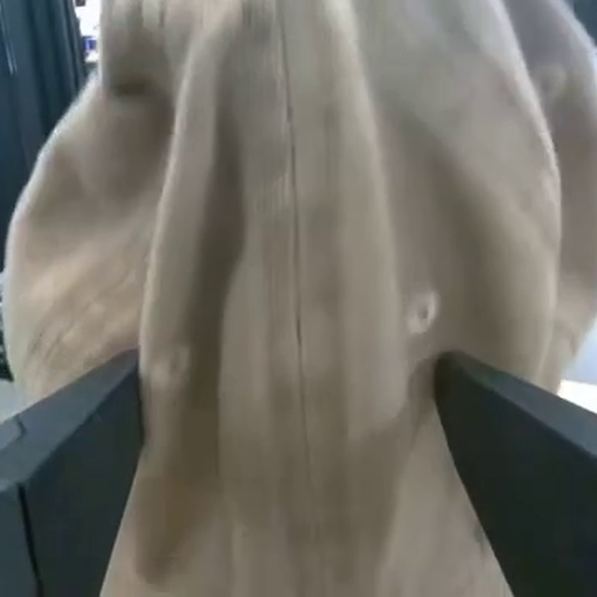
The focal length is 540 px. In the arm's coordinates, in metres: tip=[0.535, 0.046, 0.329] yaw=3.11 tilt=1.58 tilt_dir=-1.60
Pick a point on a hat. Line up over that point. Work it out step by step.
Hat: pixel (292, 249)
Spot straight below the gripper: (294, 386)
Error right in the picture ≈ -0.002 m
Error up in the picture ≈ -0.004 m
Picture right, in the arm's axes = (cos(yaw), sin(yaw)) = (cos(3.11), sin(3.11)) = (-1.000, 0.032)
Picture up, in the arm's axes = (-sin(yaw), cos(yaw)) = (-0.032, -1.000)
Move = error right × picture right + error up × picture up = -0.002 × (-1.000, 0.032) + (-0.004) × (-0.032, -1.000) = (0.002, 0.004) m
New position = tip + move = (0.535, 0.046) + (0.002, 0.004) = (0.537, 0.050) m
Distance to move = √(0.002² + 0.004²) = 0.004 m
Lined up before moving (within 0.02 m)? 0.004 < 0.02, so yes
